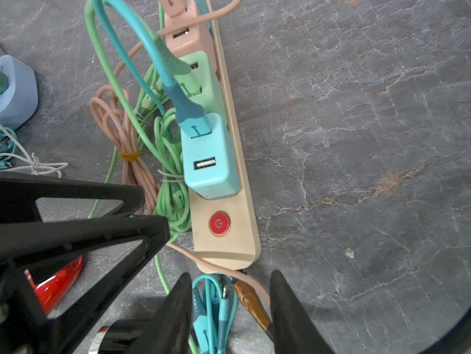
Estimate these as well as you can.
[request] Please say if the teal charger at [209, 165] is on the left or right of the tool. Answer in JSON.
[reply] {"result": "left"}
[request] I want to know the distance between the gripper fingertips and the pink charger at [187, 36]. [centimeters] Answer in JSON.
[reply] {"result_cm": 14.6}
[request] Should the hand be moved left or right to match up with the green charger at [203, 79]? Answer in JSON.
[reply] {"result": "left"}
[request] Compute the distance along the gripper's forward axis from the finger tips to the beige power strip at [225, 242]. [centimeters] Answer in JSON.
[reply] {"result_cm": 3.3}
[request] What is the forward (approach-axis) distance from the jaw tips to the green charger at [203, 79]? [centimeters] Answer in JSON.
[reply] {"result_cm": 8.0}
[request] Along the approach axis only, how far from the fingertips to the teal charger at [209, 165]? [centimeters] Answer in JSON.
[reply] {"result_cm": 3.5}
